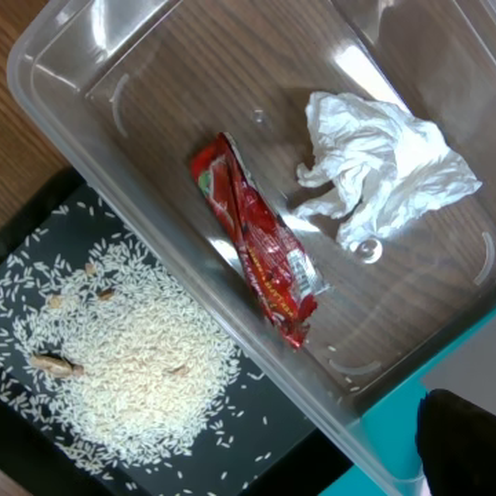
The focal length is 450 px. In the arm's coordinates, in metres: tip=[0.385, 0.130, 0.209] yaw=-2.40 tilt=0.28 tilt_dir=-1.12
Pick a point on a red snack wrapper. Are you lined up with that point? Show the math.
Red snack wrapper: pixel (283, 277)
Where the gripper would land: (185, 274)
Error right in the picture ≈ 0.063 m
Error up in the picture ≈ -0.018 m
Picture right, in the arm's axes = (cos(yaw), sin(yaw)) = (cos(-2.40), sin(-2.40)) = (-0.737, -0.675)
Picture up, in the arm's axes = (-sin(yaw), cos(yaw)) = (0.675, -0.737)
Move = error right × picture right + error up × picture up = 0.063 × (-0.737, -0.675) + (-0.018) × (0.675, -0.737) = (-0.059, -0.029) m
Goal = tip + move = (0.385, 0.130) + (-0.059, -0.029) = (0.326, 0.101) m
Distance to move = √((-0.059)² + (-0.029)²) = 0.066 m
Lined up (within 0.02 m)? 0.066 ≥ 0.02, so no
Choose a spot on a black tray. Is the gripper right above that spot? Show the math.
Black tray: pixel (26, 455)
Where the gripper would land: (185, 274)
Error right in the picture ≈ -0.113 m
Error up in the picture ≈ -0.154 m
Picture right, in the arm's axes = (cos(yaw), sin(yaw)) = (cos(-2.40), sin(-2.40)) = (-0.737, -0.675)
Picture up, in the arm's axes = (-sin(yaw), cos(yaw)) = (0.675, -0.737)
Move = error right × picture right + error up × picture up = -0.113 × (-0.737, -0.675) + (-0.154) × (0.675, -0.737) = (-0.021, 0.190) m
Goal = tip + move = (0.385, 0.130) + (-0.021, 0.190) = (0.364, 0.320) m
Distance to move = √((-0.021)² + 0.190²) = 0.191 m
Lined up (within 0.02 m)? 0.191 ≥ 0.02, so no
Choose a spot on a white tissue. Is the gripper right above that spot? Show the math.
White tissue: pixel (396, 172)
Where the gripper would land: (185, 274)
Error right in the picture ≈ 0.117 m
Error up in the picture ≈ 0.048 m
Picture right, in the arm's axes = (cos(yaw), sin(yaw)) = (cos(-2.40), sin(-2.40)) = (-0.737, -0.675)
Picture up, in the arm's axes = (-sin(yaw), cos(yaw)) = (0.675, -0.737)
Move = error right × picture right + error up × picture up = 0.117 × (-0.737, -0.675) + 0.048 × (0.675, -0.737) = (-0.054, -0.114) m
Goal = tip + move = (0.385, 0.130) + (-0.054, -0.114) = (0.331, 0.016) m
Distance to move = √((-0.054)² + (-0.114)²) = 0.126 m
Lined up (within 0.02 m)? 0.126 ≥ 0.02, so no
